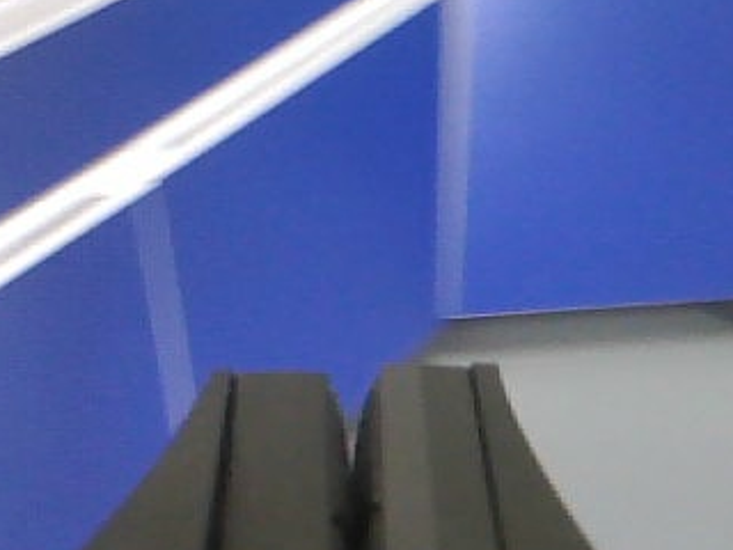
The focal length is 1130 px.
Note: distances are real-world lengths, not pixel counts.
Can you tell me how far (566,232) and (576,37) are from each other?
23.8 cm

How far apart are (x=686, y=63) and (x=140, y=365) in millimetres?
573

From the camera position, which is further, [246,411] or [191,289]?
[191,289]

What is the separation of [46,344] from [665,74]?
0.623 metres

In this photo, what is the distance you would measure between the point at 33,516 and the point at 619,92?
2.070 feet

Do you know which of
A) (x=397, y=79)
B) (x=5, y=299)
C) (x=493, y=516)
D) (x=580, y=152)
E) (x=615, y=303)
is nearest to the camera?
(x=493, y=516)

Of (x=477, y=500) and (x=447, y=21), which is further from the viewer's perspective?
(x=447, y=21)

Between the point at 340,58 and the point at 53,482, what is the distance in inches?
14.62

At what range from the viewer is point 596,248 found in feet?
3.916

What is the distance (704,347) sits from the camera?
128.4cm

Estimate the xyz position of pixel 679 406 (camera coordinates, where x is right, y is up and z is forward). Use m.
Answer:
(0.330, -0.138, 1.222)

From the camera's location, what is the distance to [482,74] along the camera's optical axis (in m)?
1.018

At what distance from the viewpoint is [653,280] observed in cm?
124.0

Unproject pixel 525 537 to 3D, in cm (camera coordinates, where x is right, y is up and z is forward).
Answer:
(1.3, -2.1, 9.3)

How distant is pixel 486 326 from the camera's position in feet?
4.296

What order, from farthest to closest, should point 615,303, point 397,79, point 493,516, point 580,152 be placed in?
1. point 615,303
2. point 580,152
3. point 397,79
4. point 493,516

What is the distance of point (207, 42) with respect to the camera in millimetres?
729

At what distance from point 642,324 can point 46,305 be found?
31.05 inches

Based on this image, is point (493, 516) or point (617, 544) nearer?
point (493, 516)

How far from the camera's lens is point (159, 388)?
2.789ft

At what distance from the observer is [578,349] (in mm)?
1284

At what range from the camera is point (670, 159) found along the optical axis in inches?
44.11

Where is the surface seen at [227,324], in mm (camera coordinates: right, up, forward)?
(-109, -38, 889)
